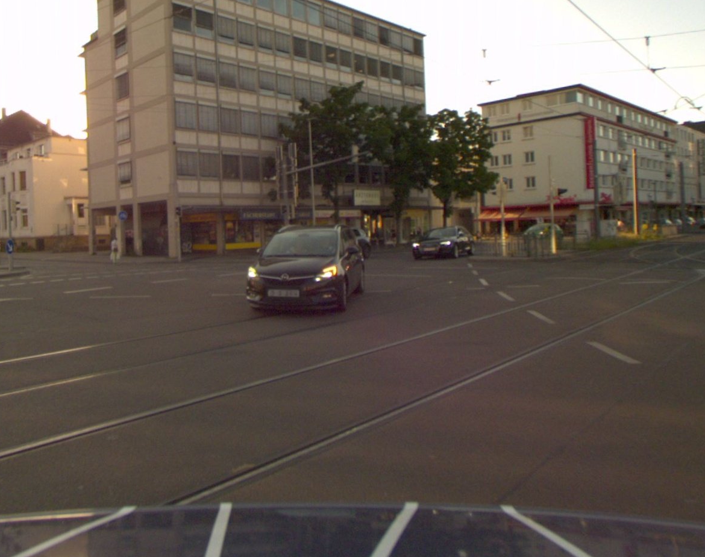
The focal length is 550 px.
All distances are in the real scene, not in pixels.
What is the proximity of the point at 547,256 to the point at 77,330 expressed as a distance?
2147 centimetres

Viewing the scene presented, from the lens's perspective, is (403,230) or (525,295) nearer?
(525,295)

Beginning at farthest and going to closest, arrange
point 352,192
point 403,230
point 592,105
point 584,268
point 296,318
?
point 592,105, point 403,230, point 352,192, point 584,268, point 296,318

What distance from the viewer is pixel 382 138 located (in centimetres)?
3493

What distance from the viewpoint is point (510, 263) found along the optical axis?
73.0 feet

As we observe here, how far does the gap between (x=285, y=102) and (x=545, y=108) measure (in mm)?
36568

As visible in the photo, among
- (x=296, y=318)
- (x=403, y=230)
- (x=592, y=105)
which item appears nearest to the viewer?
(x=296, y=318)

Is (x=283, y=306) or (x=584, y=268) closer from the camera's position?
(x=283, y=306)

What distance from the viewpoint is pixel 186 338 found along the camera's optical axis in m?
8.60

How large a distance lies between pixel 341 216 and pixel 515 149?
1304 inches

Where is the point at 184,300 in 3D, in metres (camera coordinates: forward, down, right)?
(12.56, 0.53, -4.04)

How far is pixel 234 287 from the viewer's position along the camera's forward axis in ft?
49.8

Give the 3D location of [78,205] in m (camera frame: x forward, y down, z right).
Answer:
(48.84, -7.05, -26.78)

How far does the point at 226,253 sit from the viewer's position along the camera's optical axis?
35.4 m

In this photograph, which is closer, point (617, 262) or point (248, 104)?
point (617, 262)

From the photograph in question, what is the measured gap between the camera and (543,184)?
66149 millimetres

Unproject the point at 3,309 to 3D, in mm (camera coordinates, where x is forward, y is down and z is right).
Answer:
(10842, 750, -7705)

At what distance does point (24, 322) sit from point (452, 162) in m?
37.1

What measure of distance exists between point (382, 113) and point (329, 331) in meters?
35.6

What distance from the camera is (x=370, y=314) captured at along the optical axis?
424 inches

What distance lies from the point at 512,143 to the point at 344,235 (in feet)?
197

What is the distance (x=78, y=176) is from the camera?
1977 inches

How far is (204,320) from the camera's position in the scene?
32.6 feet
